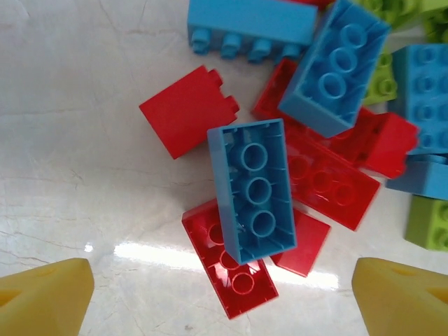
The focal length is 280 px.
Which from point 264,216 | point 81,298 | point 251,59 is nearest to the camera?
point 81,298

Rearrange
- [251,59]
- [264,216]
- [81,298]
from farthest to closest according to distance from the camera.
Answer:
[251,59], [264,216], [81,298]

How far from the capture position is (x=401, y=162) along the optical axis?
148mm

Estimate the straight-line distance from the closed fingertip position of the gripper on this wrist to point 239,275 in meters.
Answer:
0.069

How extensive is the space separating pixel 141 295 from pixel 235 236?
9.0 cm

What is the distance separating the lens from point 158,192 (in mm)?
168

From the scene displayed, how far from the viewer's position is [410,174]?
162 mm

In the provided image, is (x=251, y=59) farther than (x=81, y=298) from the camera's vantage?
Yes

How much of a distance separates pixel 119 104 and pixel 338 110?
12.1 centimetres

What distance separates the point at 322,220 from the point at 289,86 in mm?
92

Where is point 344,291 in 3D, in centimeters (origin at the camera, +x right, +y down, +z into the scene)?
(8.4, 8.3, 18.4)

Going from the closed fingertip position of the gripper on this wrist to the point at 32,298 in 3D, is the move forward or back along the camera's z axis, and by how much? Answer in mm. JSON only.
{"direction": "back", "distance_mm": 27}

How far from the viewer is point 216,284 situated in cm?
15.2

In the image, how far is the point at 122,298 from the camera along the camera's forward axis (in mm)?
171

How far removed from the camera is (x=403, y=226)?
184 mm

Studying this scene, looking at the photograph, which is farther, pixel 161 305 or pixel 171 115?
pixel 161 305

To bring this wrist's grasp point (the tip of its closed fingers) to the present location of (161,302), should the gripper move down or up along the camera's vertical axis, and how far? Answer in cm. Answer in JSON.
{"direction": "down", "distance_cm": 5.0}

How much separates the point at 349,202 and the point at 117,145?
5.47 inches

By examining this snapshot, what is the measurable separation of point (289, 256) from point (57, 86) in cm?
16.1

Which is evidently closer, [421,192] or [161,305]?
[421,192]

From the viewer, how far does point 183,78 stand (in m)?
0.133

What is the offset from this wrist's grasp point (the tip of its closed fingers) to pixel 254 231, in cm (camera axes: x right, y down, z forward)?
(1.5, -0.6, 3.6)

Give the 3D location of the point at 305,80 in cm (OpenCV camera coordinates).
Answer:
(4.0, -4.2, 12.9)

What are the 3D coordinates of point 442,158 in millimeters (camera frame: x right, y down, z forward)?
(125, -6, 154)

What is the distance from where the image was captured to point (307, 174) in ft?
0.502

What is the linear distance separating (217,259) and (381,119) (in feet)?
0.391

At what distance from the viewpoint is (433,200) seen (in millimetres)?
167
